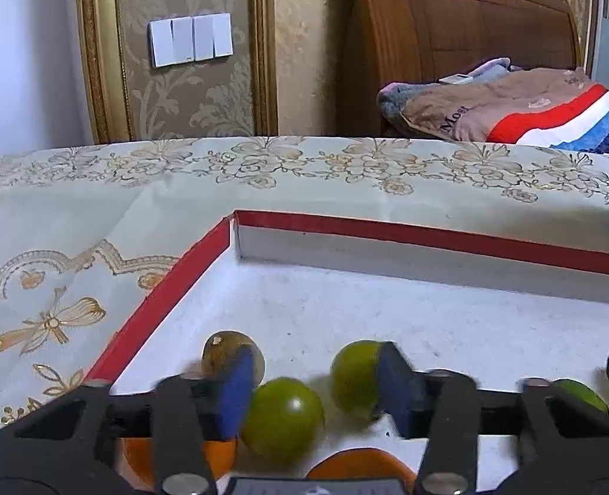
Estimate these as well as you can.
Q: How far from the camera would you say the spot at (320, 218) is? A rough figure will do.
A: 27 centimetres
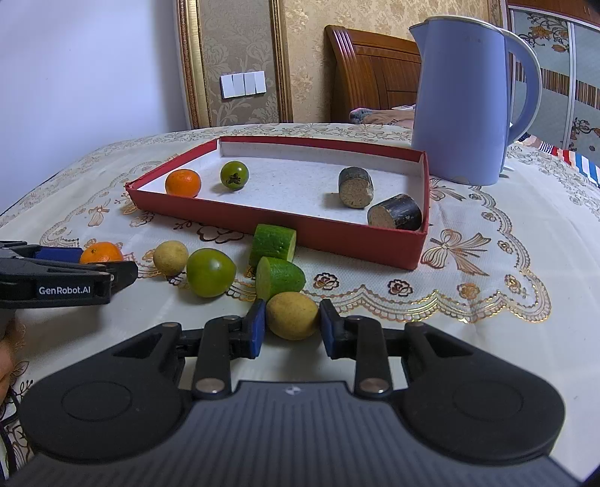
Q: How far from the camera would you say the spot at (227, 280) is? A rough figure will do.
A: 18 centimetres
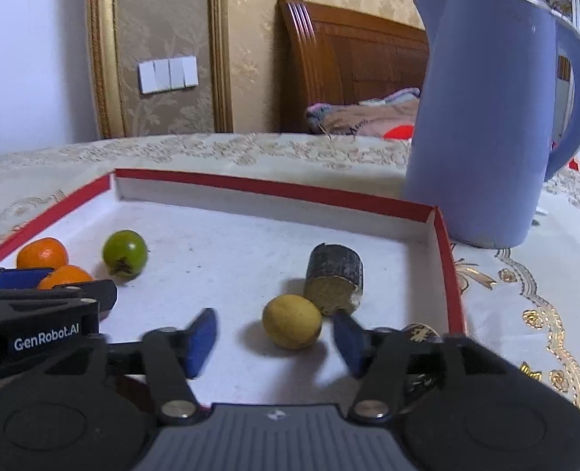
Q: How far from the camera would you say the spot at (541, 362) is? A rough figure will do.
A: 15 centimetres
